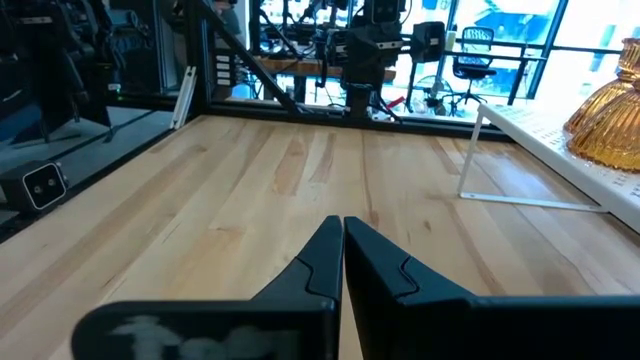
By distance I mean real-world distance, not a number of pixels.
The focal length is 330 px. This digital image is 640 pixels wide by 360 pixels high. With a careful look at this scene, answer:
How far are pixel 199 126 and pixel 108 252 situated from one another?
0.41 meters

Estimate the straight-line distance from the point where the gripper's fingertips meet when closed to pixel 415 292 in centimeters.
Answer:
5.0

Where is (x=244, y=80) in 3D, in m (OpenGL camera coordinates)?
(-0.172, 0.232, -0.755)

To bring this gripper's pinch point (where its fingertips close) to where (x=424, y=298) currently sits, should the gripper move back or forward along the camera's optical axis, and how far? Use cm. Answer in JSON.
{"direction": "back", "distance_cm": 5.2}

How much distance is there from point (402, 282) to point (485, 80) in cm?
363.9

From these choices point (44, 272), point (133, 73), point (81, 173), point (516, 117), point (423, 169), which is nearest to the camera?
point (44, 272)

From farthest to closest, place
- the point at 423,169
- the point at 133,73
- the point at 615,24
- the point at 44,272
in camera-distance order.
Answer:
the point at 615,24 > the point at 133,73 > the point at 423,169 > the point at 44,272

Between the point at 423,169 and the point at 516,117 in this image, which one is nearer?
the point at 516,117

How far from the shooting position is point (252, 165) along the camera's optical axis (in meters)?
0.53

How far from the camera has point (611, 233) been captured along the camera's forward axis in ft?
1.36

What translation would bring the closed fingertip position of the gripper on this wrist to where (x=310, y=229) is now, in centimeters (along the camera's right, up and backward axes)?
(-2.0, -4.0, -27.4)

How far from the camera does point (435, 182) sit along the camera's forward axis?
20.29 inches

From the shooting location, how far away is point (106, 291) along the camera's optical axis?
0.922 ft

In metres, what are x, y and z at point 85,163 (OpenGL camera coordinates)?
(-0.358, 0.025, -0.495)

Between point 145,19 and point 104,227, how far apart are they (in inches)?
25.10

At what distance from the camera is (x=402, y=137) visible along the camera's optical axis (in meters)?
0.70

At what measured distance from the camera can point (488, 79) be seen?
124.44 inches

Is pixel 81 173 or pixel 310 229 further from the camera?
pixel 81 173

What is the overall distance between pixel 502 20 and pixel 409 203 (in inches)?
133.12

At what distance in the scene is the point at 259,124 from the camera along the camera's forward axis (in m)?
0.72

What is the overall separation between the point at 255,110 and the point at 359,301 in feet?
2.35

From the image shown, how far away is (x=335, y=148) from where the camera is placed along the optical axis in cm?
62.3

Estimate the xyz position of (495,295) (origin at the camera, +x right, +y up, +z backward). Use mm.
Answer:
(168, -110, -306)

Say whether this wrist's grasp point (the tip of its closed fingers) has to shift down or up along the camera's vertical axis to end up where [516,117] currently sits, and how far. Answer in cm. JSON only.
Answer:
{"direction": "up", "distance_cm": 9.0}

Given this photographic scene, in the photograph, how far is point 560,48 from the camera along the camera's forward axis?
3.10 meters

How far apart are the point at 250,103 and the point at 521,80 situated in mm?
3329

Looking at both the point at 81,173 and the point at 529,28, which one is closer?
the point at 81,173
